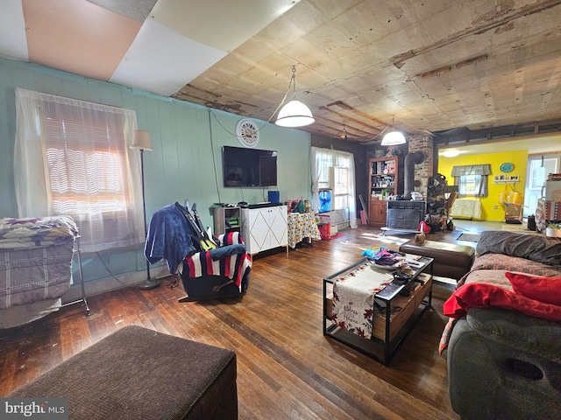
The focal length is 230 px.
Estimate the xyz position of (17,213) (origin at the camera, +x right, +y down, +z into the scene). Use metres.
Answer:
(-2.62, 0.03, 2.29)

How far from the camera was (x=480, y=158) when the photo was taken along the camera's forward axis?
25.6 ft

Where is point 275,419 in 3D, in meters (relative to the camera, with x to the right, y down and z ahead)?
(-0.03, 1.15, 1.26)

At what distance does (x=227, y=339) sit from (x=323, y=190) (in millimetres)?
4729

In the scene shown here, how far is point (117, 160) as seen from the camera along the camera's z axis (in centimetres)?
280

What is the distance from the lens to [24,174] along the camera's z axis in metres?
2.26

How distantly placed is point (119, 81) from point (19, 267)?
2.18 metres

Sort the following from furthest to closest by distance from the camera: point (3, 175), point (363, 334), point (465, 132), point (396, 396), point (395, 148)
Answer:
point (395, 148) → point (465, 132) → point (3, 175) → point (363, 334) → point (396, 396)

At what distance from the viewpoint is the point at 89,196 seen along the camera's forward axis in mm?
2633

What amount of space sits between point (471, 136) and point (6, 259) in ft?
27.3

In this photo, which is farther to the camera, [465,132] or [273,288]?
[465,132]

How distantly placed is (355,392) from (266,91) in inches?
130

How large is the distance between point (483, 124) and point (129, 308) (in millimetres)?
7300

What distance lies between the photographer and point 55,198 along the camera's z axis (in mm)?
2441

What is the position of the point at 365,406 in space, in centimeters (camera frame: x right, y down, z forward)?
(49, 112, 131)

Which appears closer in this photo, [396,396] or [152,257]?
[396,396]

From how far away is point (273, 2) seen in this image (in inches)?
63.2

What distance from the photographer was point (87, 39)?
1.98m

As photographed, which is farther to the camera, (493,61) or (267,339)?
(493,61)

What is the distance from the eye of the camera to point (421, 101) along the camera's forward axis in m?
3.67

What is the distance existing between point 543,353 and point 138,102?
4.10 m

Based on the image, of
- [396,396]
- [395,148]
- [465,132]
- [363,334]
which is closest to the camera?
[396,396]

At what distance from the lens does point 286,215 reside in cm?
432
